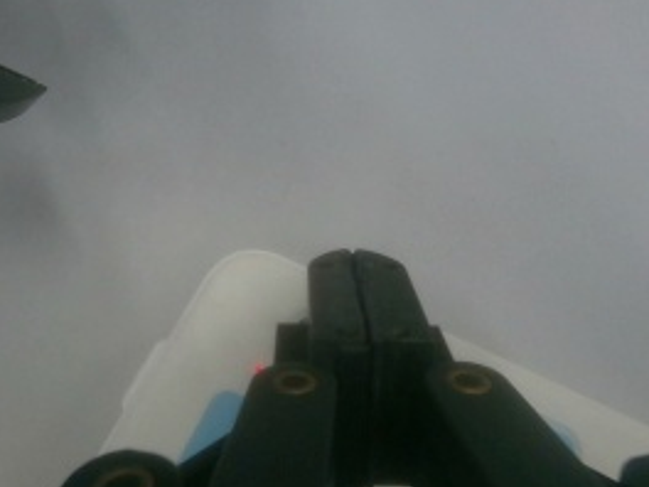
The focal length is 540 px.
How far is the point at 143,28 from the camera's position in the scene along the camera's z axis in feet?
0.58

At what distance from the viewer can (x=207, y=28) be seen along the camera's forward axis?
0.18 metres

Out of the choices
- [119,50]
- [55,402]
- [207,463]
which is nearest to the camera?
[207,463]

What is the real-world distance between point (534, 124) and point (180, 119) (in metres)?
0.11

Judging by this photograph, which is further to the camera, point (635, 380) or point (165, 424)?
point (635, 380)

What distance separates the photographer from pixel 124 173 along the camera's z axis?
0.15m

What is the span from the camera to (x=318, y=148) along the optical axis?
163mm

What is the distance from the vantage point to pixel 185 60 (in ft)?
0.57

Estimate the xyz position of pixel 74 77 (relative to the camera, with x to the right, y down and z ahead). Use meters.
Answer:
(-0.079, -0.053, 0.167)

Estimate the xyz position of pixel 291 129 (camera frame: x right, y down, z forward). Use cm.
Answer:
(-1.0, -3.5, 16.5)

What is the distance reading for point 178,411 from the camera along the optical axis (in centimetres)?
10.3

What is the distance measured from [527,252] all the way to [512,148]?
0.03 metres

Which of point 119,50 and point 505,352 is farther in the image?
point 119,50

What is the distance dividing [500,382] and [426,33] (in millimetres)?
143

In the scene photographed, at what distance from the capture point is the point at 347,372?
7.8cm

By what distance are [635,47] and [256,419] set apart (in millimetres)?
189

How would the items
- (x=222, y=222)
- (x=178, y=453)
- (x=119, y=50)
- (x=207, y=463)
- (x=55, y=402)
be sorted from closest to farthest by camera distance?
(x=207, y=463) → (x=178, y=453) → (x=55, y=402) → (x=222, y=222) → (x=119, y=50)

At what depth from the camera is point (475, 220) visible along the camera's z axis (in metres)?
0.16

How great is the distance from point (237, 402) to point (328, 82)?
0.357ft

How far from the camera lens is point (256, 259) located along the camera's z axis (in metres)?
0.12

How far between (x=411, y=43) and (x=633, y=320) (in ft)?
0.36

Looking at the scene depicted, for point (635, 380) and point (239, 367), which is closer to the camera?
point (239, 367)

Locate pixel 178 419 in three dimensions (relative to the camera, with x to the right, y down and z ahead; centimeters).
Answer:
(-2.9, 3.4, 10.2)
